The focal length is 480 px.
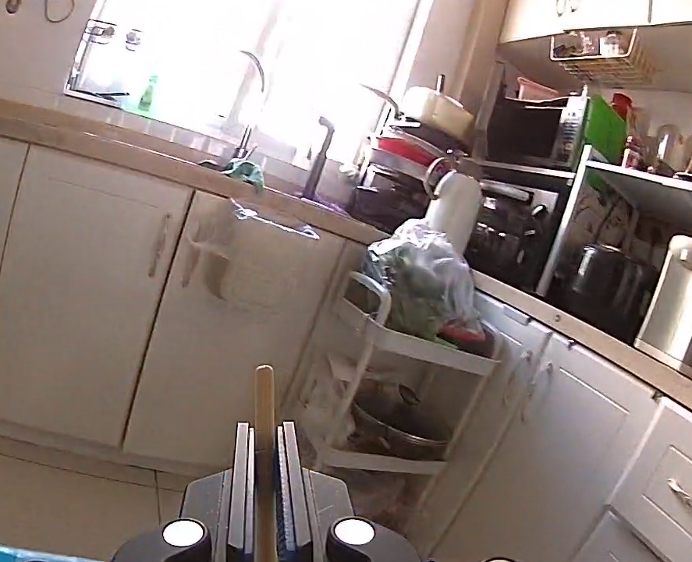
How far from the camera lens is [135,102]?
1.36 m

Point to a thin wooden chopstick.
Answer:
(264, 391)

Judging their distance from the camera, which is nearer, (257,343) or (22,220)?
(22,220)

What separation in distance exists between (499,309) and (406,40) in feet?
3.73

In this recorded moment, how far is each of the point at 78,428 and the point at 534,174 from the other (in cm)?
144.2

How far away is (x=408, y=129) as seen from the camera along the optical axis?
1.43 metres

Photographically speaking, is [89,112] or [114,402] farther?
[89,112]

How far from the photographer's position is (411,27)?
1679 mm

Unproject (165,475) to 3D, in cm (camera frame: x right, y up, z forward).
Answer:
(-46.7, -51.8, 113.0)

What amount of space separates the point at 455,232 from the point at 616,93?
0.89m

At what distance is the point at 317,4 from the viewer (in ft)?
5.01

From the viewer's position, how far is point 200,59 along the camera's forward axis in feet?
4.62

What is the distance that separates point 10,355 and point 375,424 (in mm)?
843

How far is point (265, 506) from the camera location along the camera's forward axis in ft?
0.35

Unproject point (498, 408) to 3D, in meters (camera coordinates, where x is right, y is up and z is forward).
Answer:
(0.361, -0.283, 1.046)

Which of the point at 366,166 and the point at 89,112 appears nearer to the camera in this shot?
the point at 89,112

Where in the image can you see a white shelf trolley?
(416,365)

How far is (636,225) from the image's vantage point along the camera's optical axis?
53.86 inches

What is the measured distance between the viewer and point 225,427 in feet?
3.71
